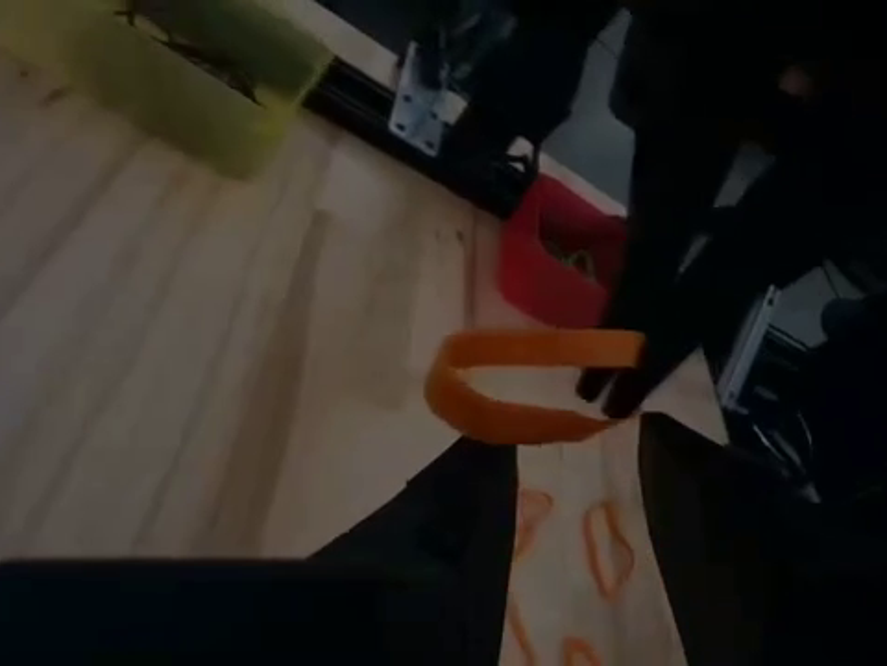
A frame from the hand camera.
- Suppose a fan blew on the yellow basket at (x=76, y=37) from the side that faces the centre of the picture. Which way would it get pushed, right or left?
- left
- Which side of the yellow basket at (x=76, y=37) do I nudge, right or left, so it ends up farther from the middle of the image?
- right
